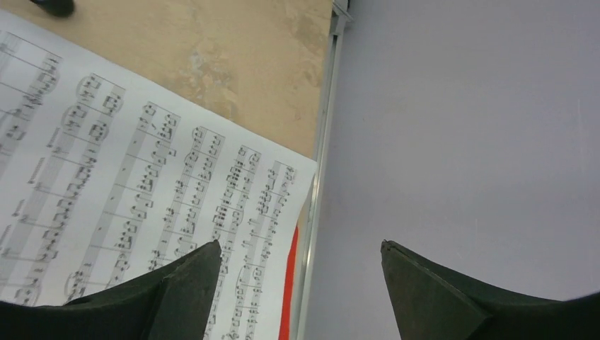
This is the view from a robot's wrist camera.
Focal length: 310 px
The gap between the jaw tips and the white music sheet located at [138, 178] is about 16 centimetres.
